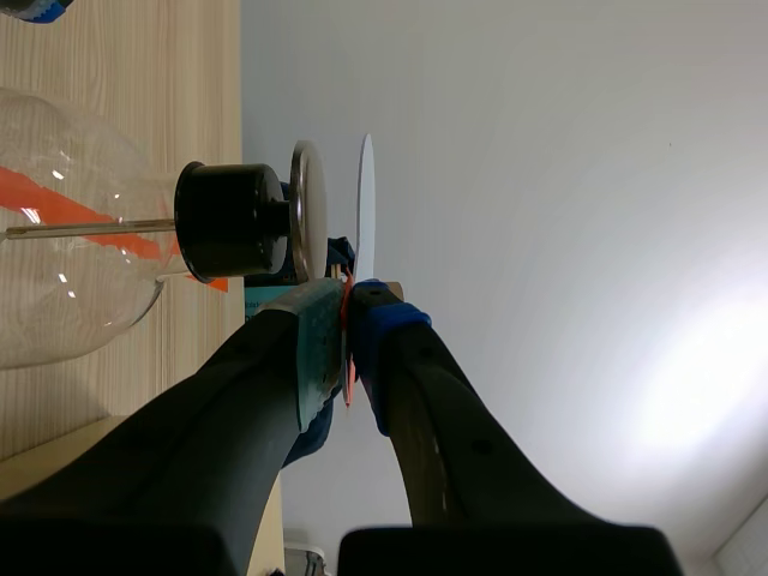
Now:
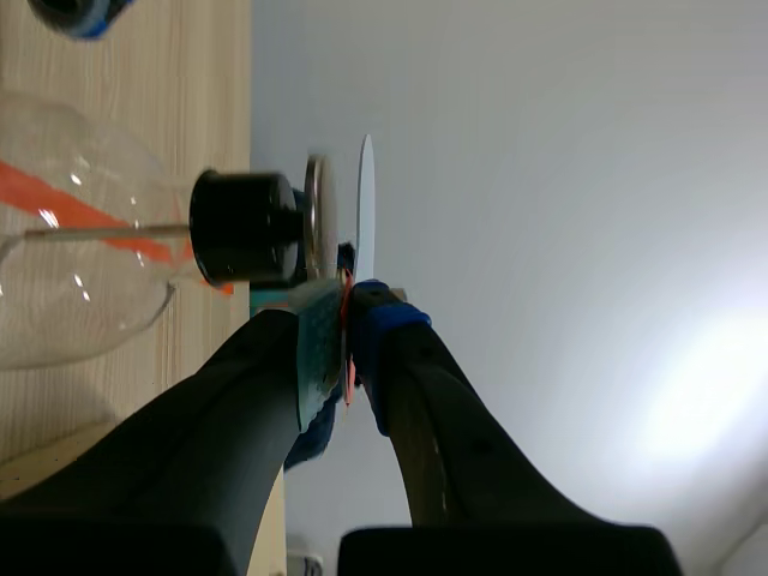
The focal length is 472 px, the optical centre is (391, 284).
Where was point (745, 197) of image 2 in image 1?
[739, 186]
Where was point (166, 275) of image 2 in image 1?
[154, 271]
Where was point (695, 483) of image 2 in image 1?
[691, 471]
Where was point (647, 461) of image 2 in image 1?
[644, 451]
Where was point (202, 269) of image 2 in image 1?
[188, 264]
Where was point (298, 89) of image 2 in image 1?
[289, 83]
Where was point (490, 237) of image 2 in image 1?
[484, 229]
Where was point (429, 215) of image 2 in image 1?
[423, 208]
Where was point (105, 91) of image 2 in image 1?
[89, 86]
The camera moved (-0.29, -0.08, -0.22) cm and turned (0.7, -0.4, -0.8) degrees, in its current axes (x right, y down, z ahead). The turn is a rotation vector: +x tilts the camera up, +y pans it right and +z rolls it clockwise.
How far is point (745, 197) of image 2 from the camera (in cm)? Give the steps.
Match in image 1: (739, 186)
Lens distortion: small
Without the rotation = (739, 186) rotated by (-0.7, 0.4, 0.8) degrees = (745, 196)
Shift in y = 196 - 197 = -1 px, too small to triangulate
Depth ≈ 105.2 cm
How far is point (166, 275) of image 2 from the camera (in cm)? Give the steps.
Match in image 1: (154, 271)
Lens distortion: small
Without the rotation = (154, 271) rotated by (-0.7, 0.4, 0.8) degrees = (158, 274)
Shift in x = 158 - 166 = -8 px, too small to triangulate
Depth ≈ 38.4 cm
